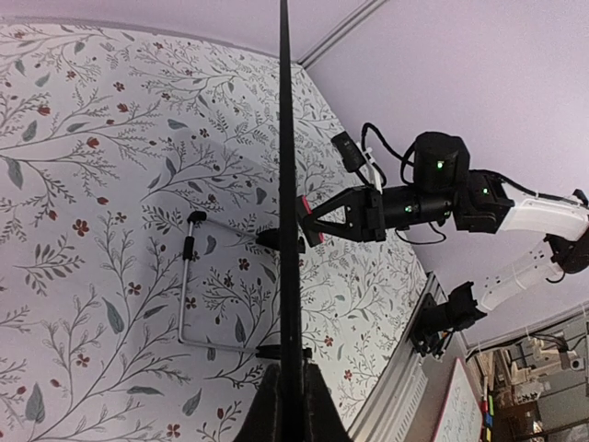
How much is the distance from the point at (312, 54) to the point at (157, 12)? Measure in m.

0.529

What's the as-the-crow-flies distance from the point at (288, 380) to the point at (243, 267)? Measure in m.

0.309

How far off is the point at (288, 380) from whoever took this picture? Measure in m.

0.076

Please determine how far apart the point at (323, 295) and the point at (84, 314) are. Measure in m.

0.331

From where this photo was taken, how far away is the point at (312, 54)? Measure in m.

0.864

